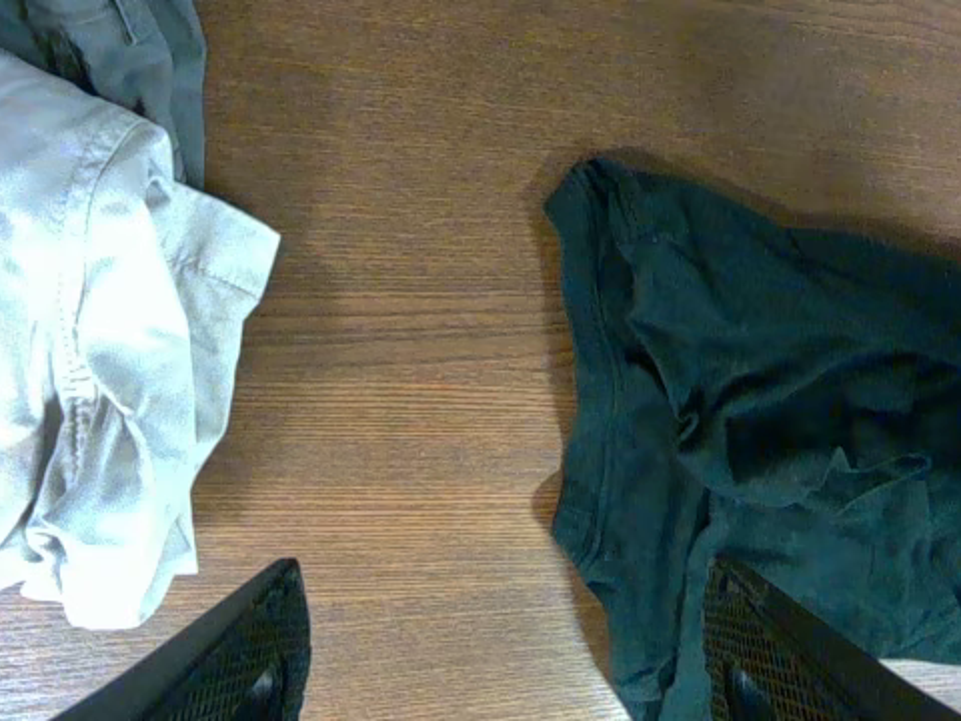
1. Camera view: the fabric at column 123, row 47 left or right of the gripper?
Left
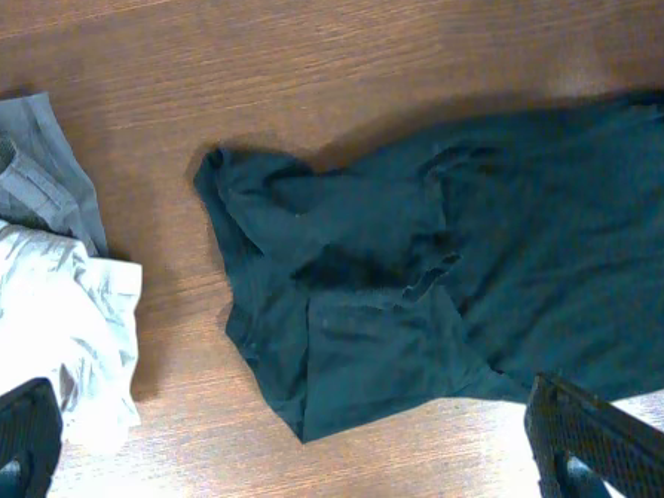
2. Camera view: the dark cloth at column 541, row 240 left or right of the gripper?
Right
